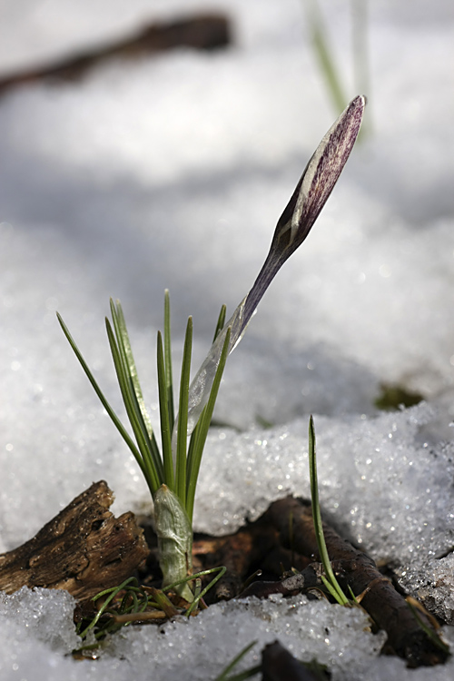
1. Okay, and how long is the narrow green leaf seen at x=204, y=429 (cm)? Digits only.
4.1
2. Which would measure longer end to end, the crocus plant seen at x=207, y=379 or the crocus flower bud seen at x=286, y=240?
crocus plant
